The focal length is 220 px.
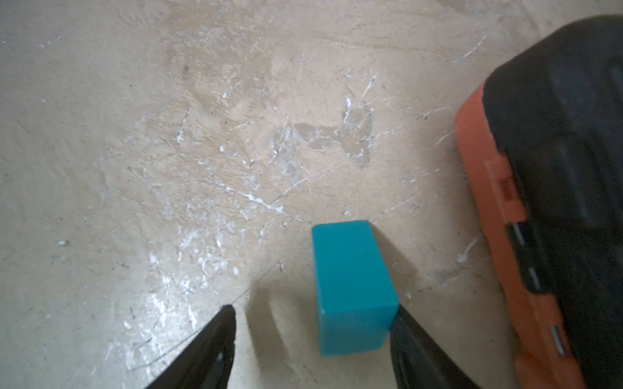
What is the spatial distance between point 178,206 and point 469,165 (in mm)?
146

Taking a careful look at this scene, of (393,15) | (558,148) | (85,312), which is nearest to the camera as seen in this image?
(558,148)

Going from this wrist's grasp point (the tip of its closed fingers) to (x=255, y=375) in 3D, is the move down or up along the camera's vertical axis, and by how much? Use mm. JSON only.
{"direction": "down", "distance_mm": 29}

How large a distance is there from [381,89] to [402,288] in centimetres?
10.0

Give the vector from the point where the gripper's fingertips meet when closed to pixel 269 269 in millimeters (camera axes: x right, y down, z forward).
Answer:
(-19, -15, 14)

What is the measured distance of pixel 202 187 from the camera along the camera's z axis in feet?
0.368

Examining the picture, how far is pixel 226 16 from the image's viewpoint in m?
0.124

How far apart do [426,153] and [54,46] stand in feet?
0.683

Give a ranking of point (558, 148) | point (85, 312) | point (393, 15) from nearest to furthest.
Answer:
point (558, 148) < point (85, 312) < point (393, 15)

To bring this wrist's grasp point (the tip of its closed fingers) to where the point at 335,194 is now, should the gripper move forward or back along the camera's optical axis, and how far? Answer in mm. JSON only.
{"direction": "forward", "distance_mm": 20}

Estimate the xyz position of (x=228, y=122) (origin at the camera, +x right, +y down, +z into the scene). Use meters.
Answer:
(-0.044, -0.036, 0.117)

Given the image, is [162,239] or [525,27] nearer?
[162,239]

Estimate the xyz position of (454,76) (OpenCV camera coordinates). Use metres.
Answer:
(0.082, -0.063, 0.126)

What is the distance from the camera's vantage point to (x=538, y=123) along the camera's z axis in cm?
7.4

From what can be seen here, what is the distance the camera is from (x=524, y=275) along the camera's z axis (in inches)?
3.37

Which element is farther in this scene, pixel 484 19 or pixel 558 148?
pixel 484 19

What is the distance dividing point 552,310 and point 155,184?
0.175 metres

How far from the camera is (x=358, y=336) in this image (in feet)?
0.289

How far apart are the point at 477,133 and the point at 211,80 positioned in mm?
135

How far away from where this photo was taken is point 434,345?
0.069m

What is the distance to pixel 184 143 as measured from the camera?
0.376 ft

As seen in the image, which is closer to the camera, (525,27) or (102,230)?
(102,230)

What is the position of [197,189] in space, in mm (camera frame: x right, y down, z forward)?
(-58, -2, 112)

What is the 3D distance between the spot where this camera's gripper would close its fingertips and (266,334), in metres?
0.026

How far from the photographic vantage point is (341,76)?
0.403ft

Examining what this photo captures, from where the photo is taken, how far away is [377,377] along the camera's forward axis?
0.343ft

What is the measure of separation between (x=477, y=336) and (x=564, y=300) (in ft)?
0.149
